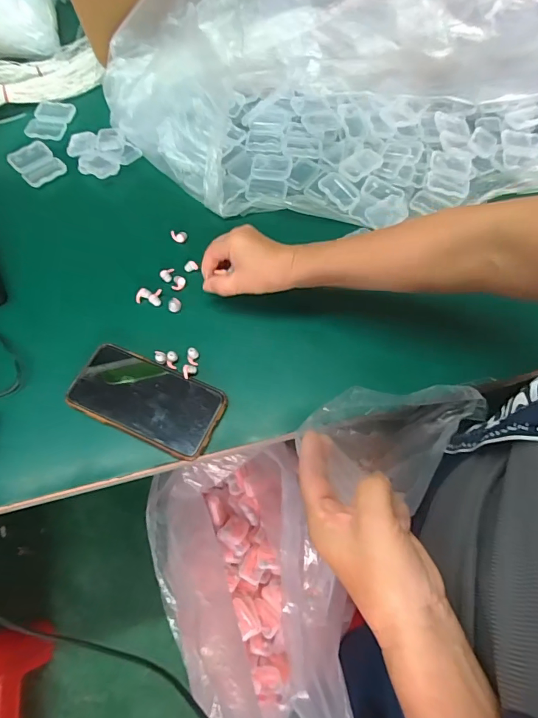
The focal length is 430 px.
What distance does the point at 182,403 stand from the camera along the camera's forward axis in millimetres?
444

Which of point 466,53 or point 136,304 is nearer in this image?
point 136,304

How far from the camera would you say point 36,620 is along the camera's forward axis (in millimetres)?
944

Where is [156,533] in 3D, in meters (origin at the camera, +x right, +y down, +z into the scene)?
(-0.125, 0.194, 0.477)

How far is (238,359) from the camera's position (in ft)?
1.60

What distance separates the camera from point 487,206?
354 millimetres

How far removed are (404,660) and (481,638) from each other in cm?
6.8

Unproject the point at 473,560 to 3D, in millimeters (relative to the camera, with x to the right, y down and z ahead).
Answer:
(144, 142, 302)

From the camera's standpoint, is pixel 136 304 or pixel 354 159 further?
pixel 354 159

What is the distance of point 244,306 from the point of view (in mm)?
513

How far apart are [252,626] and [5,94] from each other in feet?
2.99

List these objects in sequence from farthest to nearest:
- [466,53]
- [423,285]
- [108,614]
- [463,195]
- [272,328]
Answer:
1. [108,614]
2. [466,53]
3. [463,195]
4. [272,328]
5. [423,285]

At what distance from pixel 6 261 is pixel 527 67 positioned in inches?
30.99

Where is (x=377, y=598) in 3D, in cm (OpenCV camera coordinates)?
(6.1, 13.5, 24.2)

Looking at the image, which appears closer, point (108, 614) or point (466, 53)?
point (466, 53)

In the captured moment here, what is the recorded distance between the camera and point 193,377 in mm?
463

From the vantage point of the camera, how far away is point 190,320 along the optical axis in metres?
0.50

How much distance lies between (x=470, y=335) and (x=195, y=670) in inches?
17.81

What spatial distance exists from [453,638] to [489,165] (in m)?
0.60

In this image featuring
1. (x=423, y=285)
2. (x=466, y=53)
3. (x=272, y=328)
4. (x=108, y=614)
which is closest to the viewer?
(x=423, y=285)

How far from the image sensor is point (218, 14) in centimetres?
60.3

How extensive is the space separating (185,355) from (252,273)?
0.389ft

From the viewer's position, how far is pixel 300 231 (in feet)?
1.90
